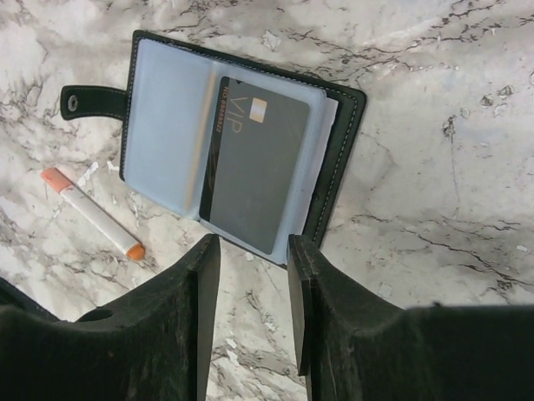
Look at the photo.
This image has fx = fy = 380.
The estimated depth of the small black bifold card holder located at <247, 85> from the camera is 19 cm.
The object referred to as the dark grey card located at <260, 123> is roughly 8 cm long.
